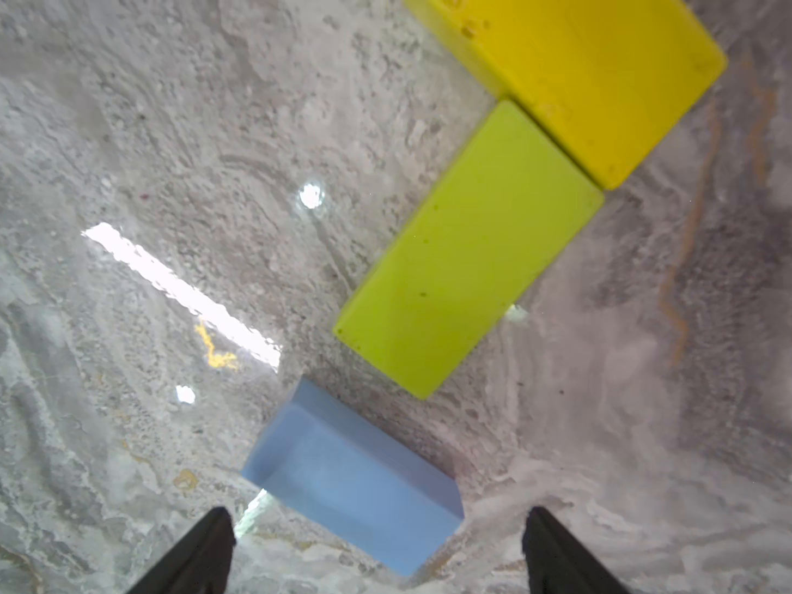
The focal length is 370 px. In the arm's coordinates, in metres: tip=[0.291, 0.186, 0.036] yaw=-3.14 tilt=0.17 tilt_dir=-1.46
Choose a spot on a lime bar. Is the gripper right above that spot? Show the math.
Lime bar: at (512, 200)
Going straight down, the gripper lands at: (376, 500)
Error right in the picture ≈ 0.028 m
Error up in the picture ≈ 0.076 m
Picture right, in the arm's axes = (cos(yaw), sin(yaw)) = (cos(-3.14), sin(-3.14)) = (-1.000, -0.002)
Picture up, in the arm's axes = (-sin(yaw), cos(yaw)) = (0.002, -1.000)
Move = error right * picture right + error up * picture up = 0.028 * (-1.000, -0.002) + 0.076 * (0.002, -1.000) = (-0.028, -0.076) m
Goal = tip + move = (0.291, 0.186) + (-0.028, -0.076) = (0.263, 0.110) m
Distance to move = sqrt((-0.028)^2 + (-0.076)^2) = 0.081 m
Lined up (within 0.02 m)? 0.081 >= 0.02, so no
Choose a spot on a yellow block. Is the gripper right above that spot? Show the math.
Yellow block: at (607, 66)
Going straight down, the gripper lands at: (376, 500)
Error right in the picture ≈ 0.044 m
Error up in the picture ≈ 0.099 m
Picture right, in the arm's axes = (cos(yaw), sin(yaw)) = (cos(-3.14), sin(-3.14)) = (-1.000, -0.002)
Picture up, in the arm's axes = (-sin(yaw), cos(yaw)) = (0.002, -1.000)
Move = error right * picture right + error up * picture up = 0.044 * (-1.000, -0.002) + 0.099 * (0.002, -1.000) = (-0.044, -0.099) m
Goal = tip + move = (0.291, 0.186) + (-0.044, -0.099) = (0.247, 0.087) m
Distance to move = sqrt((-0.044)^2 + (-0.099)^2) = 0.108 m
Lined up (within 0.02 m)? 0.108 >= 0.02, so no
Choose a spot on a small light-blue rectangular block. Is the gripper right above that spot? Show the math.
Small light-blue rectangular block: at (335, 468)
Going straight down, the gripper lands at: (376, 500)
Error right in the picture ≈ -0.012 m
Error up in the picture ≈ 0.010 m
Picture right, in the arm's axes = (cos(yaw), sin(yaw)) = (cos(-3.14), sin(-3.14)) = (-1.000, -0.002)
Picture up, in the arm's axes = (-sin(yaw), cos(yaw)) = (0.002, -1.000)
Move = error right * picture right + error up * picture up = -0.012 * (-1.000, -0.002) + 0.010 * (0.002, -1.000) = (0.012, -0.010) m
Goal = tip + move = (0.291, 0.186) + (0.012, -0.010) = (0.303, 0.176) m
Distance to move = sqrt(0.012^2 + (-0.010)^2) = 0.016 m
Lined up (within 0.02 m)? 0.016 < 0.02, so yes
